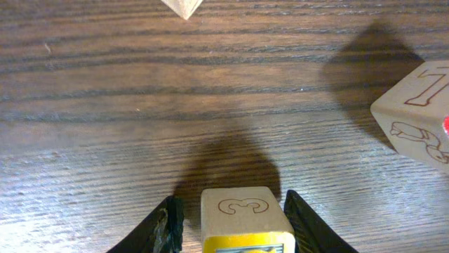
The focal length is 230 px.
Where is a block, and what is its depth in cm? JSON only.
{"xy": [245, 224], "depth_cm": 7.4}
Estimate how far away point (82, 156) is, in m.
0.09
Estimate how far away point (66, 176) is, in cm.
9.1
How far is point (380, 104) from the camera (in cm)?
9.2
